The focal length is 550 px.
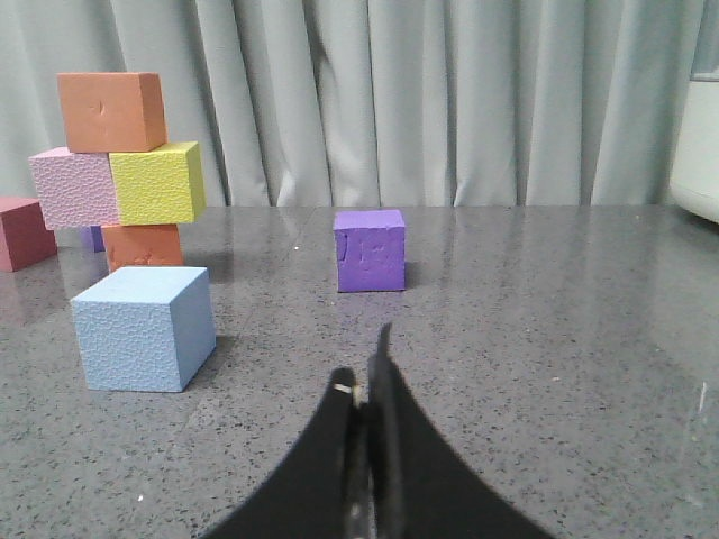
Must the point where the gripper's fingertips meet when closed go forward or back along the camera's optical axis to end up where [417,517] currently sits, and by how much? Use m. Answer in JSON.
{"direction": "back", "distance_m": 0.052}

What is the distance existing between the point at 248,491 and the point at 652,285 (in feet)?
1.269

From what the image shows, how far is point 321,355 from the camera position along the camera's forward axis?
0.372 m

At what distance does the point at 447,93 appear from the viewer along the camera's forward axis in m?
0.730

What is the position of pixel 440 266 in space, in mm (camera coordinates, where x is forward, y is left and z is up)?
(537, -83, -10)

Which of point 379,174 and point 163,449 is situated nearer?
point 163,449

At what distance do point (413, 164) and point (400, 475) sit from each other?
710 millimetres

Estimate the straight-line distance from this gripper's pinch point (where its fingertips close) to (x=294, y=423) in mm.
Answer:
196

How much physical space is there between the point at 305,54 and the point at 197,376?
512 mm

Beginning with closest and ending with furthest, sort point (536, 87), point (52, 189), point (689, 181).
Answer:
point (52, 189)
point (689, 181)
point (536, 87)

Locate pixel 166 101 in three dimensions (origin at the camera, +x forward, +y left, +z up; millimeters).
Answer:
(752, 255, 209)

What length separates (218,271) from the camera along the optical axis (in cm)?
53.6

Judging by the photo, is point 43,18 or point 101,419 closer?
point 101,419

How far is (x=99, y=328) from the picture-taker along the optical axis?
1.065 feet

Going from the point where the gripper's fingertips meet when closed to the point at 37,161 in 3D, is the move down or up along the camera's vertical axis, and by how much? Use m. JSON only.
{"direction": "up", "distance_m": 0.107}

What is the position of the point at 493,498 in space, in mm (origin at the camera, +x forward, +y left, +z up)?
(69, -17, -30)

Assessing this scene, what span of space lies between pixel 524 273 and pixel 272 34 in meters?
0.451

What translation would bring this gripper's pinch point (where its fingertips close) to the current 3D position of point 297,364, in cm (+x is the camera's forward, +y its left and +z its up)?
(24.5, 4.1, -3.8)

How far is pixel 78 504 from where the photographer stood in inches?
9.75

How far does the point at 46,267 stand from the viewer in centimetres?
55.3

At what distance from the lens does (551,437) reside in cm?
28.6

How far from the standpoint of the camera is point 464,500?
0.223ft

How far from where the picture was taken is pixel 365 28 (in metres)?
0.709

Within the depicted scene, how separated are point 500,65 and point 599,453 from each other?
55.0cm

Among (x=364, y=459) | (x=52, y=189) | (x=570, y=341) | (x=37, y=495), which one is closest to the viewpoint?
(x=364, y=459)

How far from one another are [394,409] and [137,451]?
233 mm

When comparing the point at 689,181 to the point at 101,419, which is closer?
the point at 101,419
